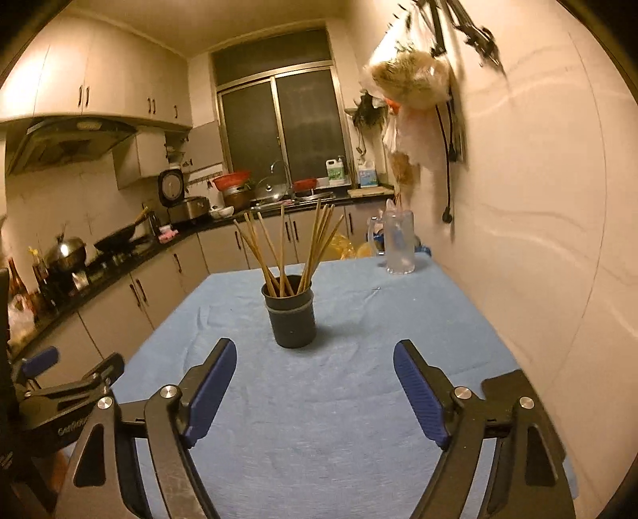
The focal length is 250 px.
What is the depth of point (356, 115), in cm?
152.5
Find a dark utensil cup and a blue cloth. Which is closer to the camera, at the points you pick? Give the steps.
Dark utensil cup: pixel (291, 314), depth ≈ 36.9 cm
Blue cloth: pixel (315, 431), depth ≈ 24.6 cm
Compare the depths: 24.6 < 36.9
Answer: blue cloth
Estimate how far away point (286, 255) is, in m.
1.702
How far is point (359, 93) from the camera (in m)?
1.641
